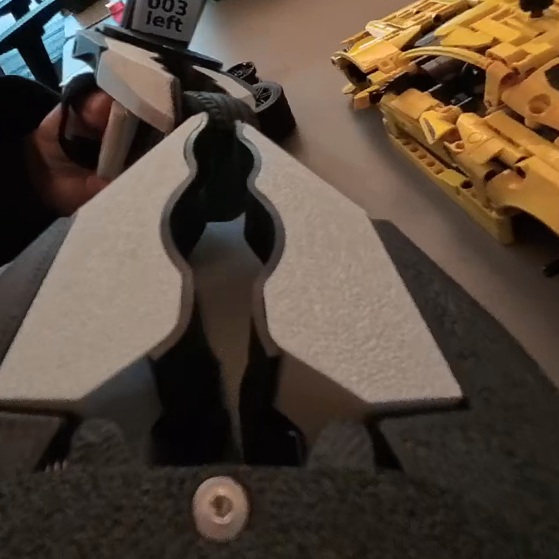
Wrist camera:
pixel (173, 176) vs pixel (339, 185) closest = pixel (173, 176)
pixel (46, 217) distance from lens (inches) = 12.3
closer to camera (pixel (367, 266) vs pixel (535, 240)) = pixel (367, 266)
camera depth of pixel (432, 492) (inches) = 2.3
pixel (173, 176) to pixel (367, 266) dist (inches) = 1.8
